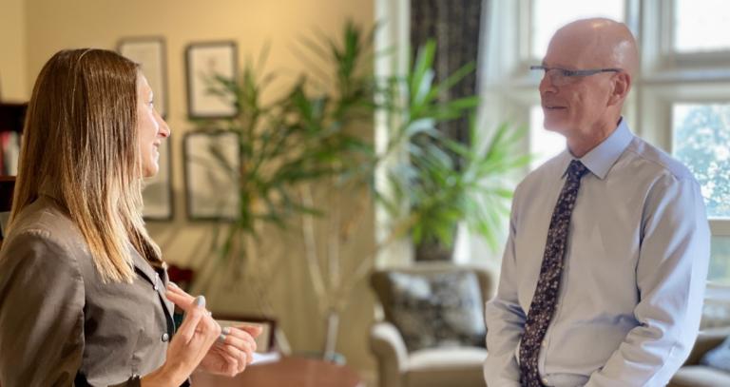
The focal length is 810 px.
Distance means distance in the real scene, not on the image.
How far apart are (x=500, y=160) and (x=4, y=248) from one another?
3541 mm

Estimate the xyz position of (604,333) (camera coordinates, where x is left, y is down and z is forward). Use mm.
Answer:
(-532, 311, 1811)

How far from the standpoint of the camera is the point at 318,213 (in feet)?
15.2

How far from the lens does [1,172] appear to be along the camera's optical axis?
3.94 meters

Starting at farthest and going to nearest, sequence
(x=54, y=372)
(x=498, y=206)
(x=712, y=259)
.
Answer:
(x=498, y=206) → (x=712, y=259) → (x=54, y=372)

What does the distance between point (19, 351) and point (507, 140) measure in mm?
3890

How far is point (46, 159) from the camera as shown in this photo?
1360 millimetres

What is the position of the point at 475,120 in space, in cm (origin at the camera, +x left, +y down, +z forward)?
(-64, -43, 474)

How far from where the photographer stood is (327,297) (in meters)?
5.00

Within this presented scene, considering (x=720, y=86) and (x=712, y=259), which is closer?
(x=712, y=259)

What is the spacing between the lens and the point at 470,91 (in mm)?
4820

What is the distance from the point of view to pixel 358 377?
364cm

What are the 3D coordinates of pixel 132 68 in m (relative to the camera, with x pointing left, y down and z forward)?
(0.41, -0.22, 1.45)

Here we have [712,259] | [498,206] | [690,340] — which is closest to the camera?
[690,340]

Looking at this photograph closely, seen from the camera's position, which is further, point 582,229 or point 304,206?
point 304,206

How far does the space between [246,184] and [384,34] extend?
1.26 metres

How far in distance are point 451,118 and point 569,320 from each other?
3065mm

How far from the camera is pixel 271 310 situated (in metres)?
5.09

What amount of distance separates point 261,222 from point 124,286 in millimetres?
3766

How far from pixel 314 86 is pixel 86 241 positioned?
3662 millimetres

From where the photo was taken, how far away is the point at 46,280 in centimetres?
126

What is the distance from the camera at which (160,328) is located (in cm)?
148

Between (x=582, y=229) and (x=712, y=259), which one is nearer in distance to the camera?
(x=582, y=229)
